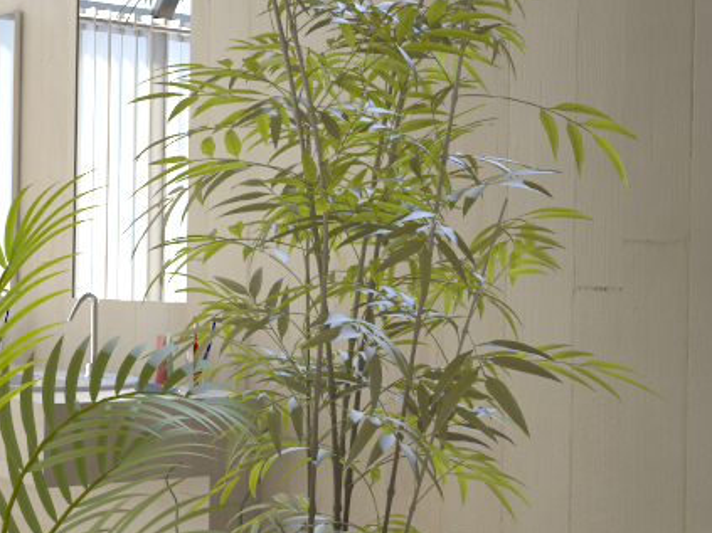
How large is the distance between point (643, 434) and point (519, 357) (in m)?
0.40

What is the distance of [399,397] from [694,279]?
0.51 metres

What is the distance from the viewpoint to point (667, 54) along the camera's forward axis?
2.44 meters

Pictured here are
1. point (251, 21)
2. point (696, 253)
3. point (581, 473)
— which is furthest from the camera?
point (251, 21)

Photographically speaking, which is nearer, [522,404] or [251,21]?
[522,404]

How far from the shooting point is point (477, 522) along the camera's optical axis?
2.80 meters

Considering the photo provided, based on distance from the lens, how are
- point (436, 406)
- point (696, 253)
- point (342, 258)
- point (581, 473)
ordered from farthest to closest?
point (342, 258) > point (581, 473) > point (696, 253) > point (436, 406)

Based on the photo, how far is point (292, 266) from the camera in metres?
3.33

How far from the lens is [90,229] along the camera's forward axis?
13.7ft

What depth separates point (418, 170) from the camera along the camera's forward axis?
2.01 m

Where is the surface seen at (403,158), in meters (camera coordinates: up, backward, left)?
(0.16, -2.20, -0.07)

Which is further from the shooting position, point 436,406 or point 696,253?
point 696,253

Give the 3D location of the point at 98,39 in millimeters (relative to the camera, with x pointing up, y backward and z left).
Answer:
(628, -4155, 711)

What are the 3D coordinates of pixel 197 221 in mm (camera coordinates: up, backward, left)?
(111, -3681, 388)

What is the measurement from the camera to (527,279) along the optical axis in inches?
106

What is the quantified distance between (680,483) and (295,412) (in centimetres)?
67

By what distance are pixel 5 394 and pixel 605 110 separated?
116 cm

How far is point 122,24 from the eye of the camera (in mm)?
4041

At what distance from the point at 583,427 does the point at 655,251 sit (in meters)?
0.35

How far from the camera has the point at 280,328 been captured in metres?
2.35

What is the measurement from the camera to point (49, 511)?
1.95m

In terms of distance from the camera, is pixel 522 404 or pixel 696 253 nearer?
pixel 696 253

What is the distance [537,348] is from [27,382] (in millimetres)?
718
